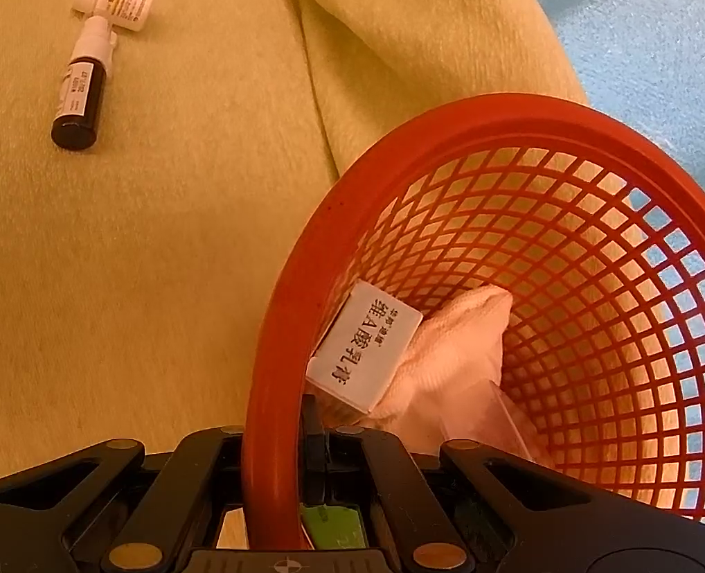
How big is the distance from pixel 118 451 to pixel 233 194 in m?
0.21

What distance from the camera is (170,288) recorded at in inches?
9.76

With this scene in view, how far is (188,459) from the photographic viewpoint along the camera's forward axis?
80 mm

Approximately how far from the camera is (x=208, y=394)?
0.25 meters

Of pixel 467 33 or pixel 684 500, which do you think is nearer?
pixel 684 500

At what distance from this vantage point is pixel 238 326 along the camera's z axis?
0.876 feet

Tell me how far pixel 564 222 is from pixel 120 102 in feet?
0.73

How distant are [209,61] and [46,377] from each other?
200mm

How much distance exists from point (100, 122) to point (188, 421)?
0.16m

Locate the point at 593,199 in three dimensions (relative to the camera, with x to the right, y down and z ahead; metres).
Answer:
(0.082, -0.029, 0.158)

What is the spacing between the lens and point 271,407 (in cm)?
8.5

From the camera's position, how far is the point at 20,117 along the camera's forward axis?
0.684ft

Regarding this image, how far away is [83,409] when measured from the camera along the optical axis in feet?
0.69

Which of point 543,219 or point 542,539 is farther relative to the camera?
point 543,219

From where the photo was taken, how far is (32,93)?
0.701 ft

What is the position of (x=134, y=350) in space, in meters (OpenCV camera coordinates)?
(-0.105, 0.032, 0.232)

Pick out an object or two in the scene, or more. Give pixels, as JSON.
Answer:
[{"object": "orange basket", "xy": [635, 192]}]

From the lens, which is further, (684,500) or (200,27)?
(200,27)
